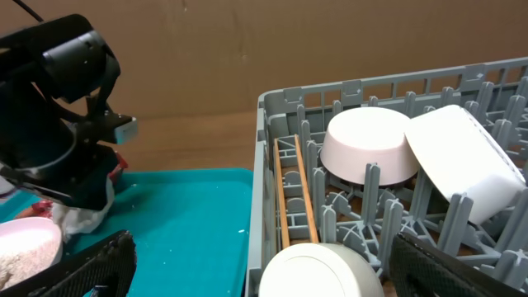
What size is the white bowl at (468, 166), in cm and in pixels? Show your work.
True size ≈ 10.2 cm
Edges: (426, 114), (501, 209)
Size in pixels = √((501 − 426)² + (209 − 114)²) = 121 px
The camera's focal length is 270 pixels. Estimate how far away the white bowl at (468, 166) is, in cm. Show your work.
Distance = focal length × true size ÷ size in pixels = 270 × 10.2 ÷ 121 = 22.8 cm
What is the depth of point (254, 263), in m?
0.170
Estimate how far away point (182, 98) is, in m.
0.642
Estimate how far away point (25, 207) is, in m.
0.424
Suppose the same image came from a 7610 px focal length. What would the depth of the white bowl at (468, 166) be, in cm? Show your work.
Distance = focal length × true size ÷ size in pixels = 7610 × 10.2 ÷ 121 = 641.5 cm
